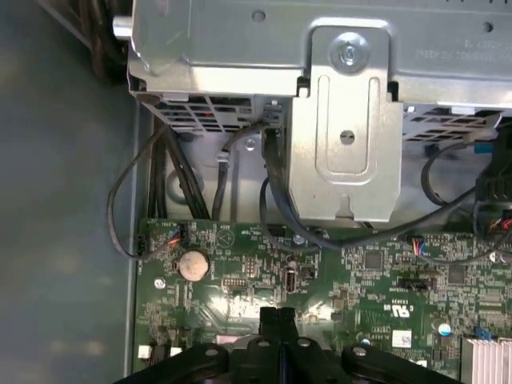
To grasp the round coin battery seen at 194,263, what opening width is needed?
about 2 centimetres
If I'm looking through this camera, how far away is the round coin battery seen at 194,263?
about 21 centimetres
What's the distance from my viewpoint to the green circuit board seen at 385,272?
about 22 centimetres
